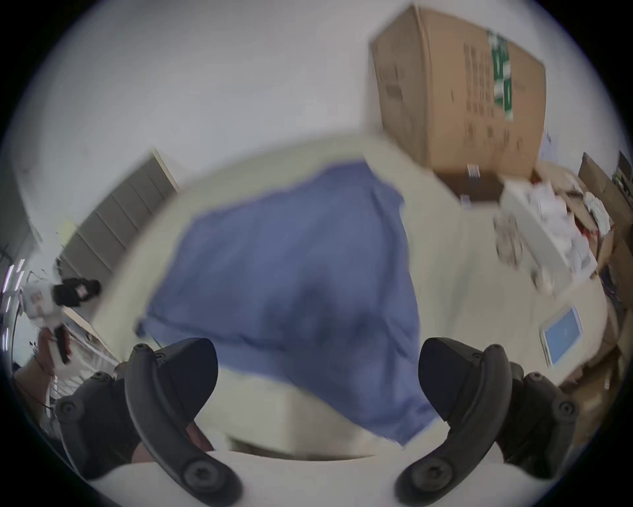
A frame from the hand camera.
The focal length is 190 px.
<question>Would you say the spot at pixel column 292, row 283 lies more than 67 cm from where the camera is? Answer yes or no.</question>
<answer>no</answer>
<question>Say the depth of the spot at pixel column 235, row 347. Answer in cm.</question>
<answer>The depth is 26.3 cm.</answer>
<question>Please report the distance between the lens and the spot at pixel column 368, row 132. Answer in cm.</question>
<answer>That's 80.0 cm.</answer>
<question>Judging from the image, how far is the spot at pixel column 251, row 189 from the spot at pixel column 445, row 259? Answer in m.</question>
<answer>They're about 0.630 m apart.</answer>
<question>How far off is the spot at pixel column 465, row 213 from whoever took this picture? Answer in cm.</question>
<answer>Looks like 33.0 cm.</answer>
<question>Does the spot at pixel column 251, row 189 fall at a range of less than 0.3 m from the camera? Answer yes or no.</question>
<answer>no</answer>
